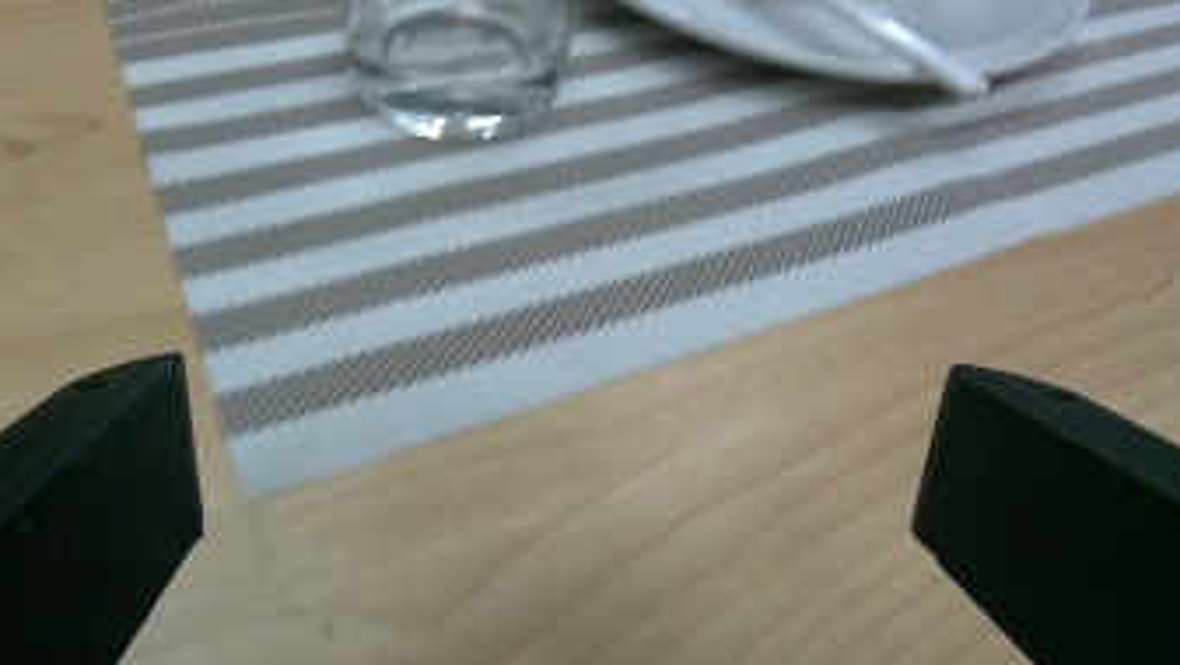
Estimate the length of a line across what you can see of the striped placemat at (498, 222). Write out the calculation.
Actual size ≈ 25.1 cm
Edges: (166, 222), (1083, 222)
Size in pixels = 1083 - 166 = 917 px
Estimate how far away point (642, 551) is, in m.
0.146
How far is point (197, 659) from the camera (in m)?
0.128
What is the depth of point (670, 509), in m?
0.151
